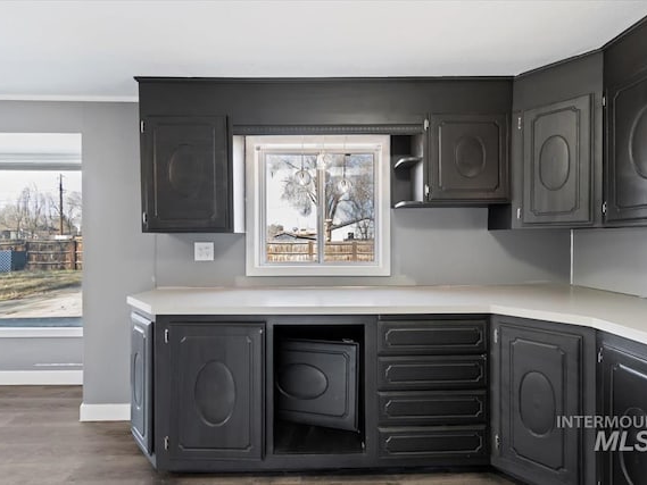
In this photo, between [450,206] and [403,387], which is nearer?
[403,387]

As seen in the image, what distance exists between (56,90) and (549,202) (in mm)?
3089

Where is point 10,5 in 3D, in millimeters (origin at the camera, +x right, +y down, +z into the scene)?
(-1286, -979, 1765)

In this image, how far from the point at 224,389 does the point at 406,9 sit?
196 centimetres

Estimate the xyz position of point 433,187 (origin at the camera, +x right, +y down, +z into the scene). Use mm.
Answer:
(648, -321, 2456)

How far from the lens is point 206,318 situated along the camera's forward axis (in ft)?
7.01

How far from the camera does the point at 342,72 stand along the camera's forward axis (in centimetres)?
241

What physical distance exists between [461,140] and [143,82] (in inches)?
74.2

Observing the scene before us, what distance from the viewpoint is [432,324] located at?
2.11m

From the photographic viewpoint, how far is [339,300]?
228 centimetres

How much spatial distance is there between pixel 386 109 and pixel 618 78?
1154mm

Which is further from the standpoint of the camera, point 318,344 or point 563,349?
point 318,344

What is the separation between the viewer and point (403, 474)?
2.22m

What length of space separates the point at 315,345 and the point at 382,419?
511 mm

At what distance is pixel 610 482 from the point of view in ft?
5.64

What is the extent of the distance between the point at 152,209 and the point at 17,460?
1566 millimetres

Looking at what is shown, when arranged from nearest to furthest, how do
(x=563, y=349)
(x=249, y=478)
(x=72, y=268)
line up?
(x=563, y=349) → (x=249, y=478) → (x=72, y=268)

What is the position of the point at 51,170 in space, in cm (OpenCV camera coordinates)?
(-229, -60, 361)

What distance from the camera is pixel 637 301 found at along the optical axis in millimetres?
2121

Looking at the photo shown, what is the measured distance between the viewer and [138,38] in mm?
2019

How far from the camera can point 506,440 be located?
6.80 feet

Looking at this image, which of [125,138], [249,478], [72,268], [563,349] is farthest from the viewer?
[72,268]

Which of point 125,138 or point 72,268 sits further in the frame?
point 72,268
